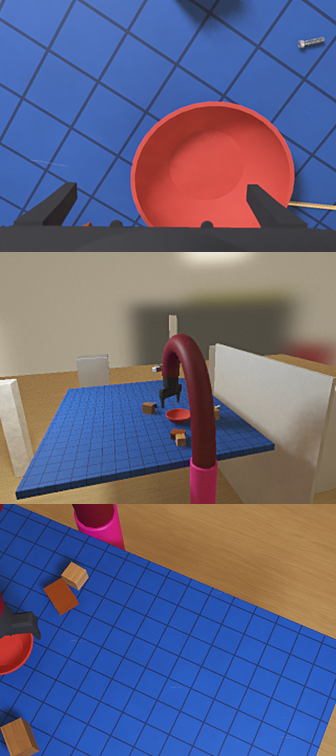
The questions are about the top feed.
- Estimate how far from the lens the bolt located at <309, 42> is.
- 0.216 m.
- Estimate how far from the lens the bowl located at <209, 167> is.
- 0.241 m.
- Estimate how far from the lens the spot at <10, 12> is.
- 0.219 m.
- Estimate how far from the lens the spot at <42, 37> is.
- 0.223 m.
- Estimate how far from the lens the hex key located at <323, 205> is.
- 0.248 m.
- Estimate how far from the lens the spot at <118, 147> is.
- 0.243 m.
